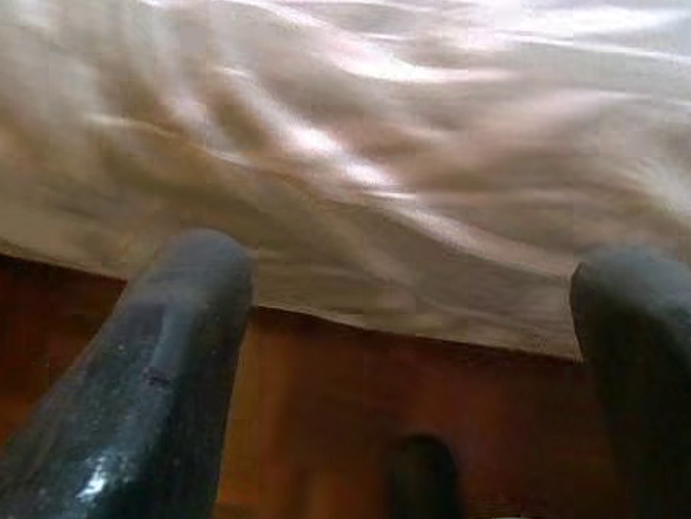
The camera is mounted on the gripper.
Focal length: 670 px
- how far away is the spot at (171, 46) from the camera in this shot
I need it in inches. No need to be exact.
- I'd estimate 12 in.
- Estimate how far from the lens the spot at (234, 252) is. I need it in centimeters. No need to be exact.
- It's roughly 10 cm from the lens.
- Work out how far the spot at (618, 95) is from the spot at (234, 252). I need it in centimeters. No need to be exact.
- About 24 cm.
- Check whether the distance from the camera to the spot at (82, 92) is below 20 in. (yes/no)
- Yes
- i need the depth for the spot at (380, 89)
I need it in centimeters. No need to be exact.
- About 29 cm.
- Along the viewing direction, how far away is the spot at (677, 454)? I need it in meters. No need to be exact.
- 0.07 m from the camera.
